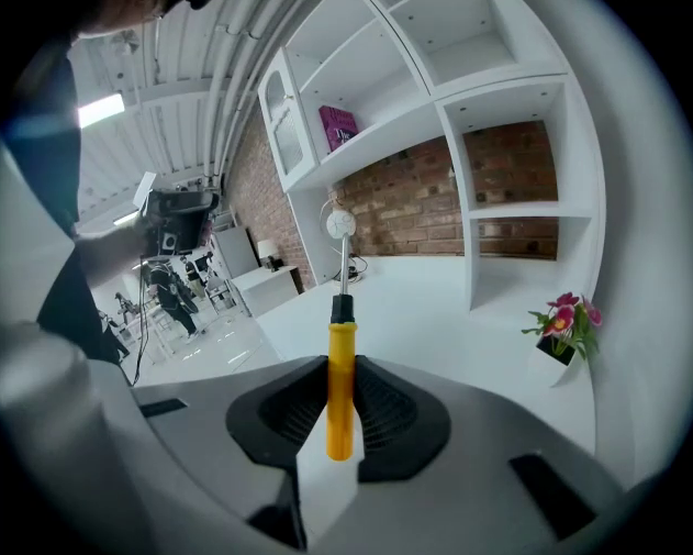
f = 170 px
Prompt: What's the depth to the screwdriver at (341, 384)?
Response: 0.101 m

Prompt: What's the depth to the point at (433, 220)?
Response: 0.631 m

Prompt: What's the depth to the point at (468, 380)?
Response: 0.226 m

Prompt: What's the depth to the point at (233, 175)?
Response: 2.263 m

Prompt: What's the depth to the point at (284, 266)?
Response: 1.954 m

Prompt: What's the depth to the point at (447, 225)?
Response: 0.597 m

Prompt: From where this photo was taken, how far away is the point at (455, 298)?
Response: 0.464 m

